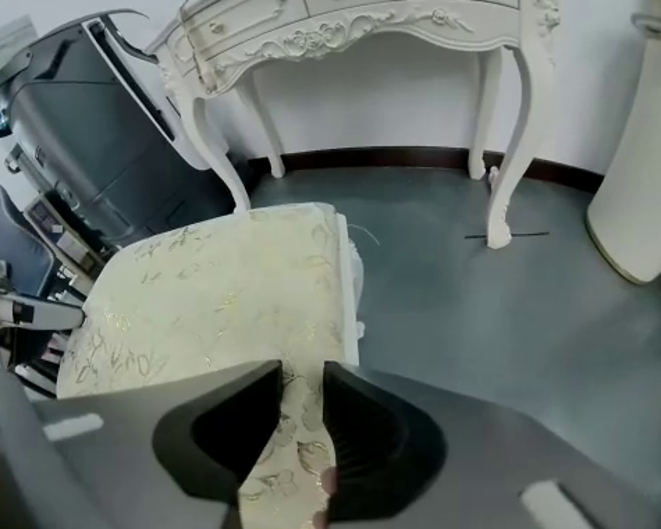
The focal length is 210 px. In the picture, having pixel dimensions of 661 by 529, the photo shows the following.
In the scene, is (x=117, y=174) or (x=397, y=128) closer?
(x=117, y=174)

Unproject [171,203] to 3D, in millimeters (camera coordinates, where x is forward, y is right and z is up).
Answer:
(632, -574, 225)

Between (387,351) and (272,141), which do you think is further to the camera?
(272,141)

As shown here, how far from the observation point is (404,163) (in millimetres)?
899

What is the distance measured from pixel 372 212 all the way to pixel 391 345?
19.11 inches

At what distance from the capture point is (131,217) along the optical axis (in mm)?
510

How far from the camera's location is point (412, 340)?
515mm

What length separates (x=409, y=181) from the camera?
0.845 metres

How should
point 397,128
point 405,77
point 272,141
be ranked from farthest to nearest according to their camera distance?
point 272,141 > point 397,128 > point 405,77

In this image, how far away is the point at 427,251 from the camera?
64.8 centimetres

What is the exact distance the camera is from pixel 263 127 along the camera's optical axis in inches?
32.84

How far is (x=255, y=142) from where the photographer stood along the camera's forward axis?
98.5cm

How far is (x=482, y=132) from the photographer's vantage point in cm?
61.6

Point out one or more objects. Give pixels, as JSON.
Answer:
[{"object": "stool", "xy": [220, 295]}, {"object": "floor", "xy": [512, 318]}]

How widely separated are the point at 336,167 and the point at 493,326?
918 mm

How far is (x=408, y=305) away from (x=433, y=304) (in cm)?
6.9

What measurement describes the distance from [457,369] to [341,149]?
0.955 meters

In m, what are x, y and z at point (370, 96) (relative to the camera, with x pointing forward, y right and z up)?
(0.708, 0.174, 0.656)
